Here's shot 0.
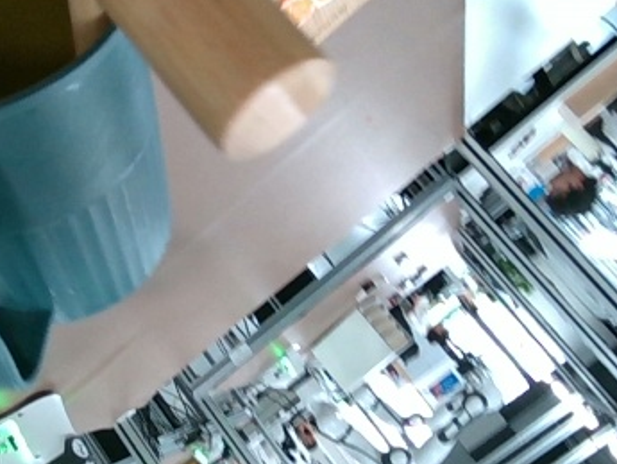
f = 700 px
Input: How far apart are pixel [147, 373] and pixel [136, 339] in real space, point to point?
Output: 32.3cm
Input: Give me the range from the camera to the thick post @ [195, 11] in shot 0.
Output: 11.2cm
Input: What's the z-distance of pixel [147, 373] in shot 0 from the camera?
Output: 159.5cm
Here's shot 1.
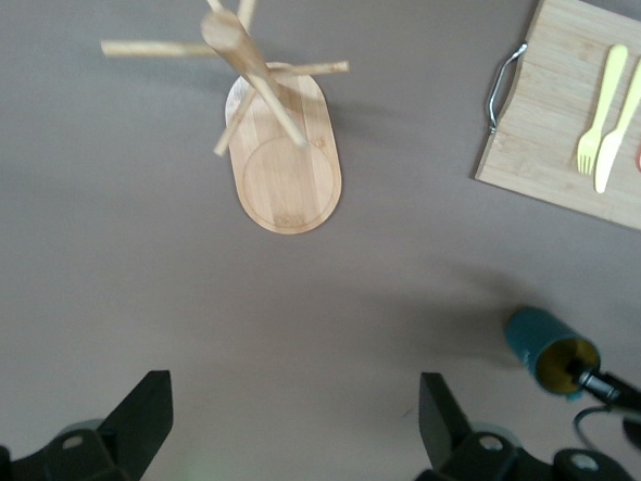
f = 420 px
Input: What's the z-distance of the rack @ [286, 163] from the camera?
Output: 54.5cm
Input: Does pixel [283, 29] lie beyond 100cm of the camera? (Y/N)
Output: N
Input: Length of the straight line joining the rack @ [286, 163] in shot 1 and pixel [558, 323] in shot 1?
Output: 41.2cm
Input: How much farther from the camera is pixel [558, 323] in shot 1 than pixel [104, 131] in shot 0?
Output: 38.4cm
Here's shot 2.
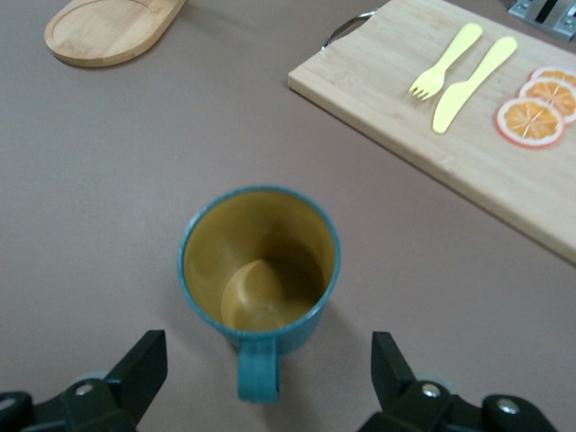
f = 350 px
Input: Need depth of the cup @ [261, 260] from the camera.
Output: 27.5cm
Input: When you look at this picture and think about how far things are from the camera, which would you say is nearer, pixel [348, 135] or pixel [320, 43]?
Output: pixel [348, 135]
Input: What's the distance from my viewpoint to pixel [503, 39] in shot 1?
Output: 52.7cm
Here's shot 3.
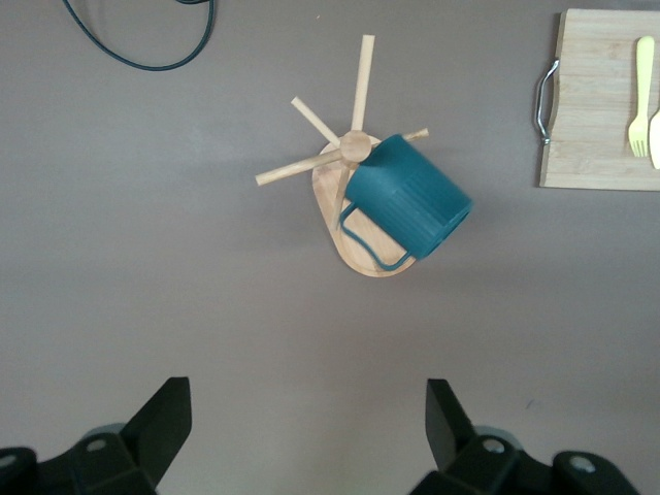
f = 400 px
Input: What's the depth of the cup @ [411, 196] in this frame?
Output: 34.2cm
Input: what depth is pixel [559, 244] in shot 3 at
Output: 61.2cm
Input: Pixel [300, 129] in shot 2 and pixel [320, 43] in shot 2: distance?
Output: 14.4cm
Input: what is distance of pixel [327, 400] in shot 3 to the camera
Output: 66.1cm
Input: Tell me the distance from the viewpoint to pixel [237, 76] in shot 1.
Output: 53.2cm
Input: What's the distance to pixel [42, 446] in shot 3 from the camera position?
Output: 67.7cm
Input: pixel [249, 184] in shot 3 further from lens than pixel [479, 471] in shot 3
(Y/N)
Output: Y
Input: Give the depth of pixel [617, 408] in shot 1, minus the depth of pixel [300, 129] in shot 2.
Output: 9.5cm
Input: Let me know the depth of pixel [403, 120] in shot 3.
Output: 57.9cm
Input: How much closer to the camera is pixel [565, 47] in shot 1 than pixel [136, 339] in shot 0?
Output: 78.8cm
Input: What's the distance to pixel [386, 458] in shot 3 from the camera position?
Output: 68.1cm
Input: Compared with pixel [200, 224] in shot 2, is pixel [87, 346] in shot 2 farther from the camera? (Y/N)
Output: Y
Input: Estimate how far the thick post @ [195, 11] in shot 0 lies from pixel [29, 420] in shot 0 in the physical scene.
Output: 118.5cm
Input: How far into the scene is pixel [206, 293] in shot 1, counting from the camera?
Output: 59.2cm
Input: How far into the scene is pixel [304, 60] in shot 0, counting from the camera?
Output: 11.3cm
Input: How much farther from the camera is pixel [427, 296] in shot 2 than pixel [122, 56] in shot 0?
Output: 11.0cm
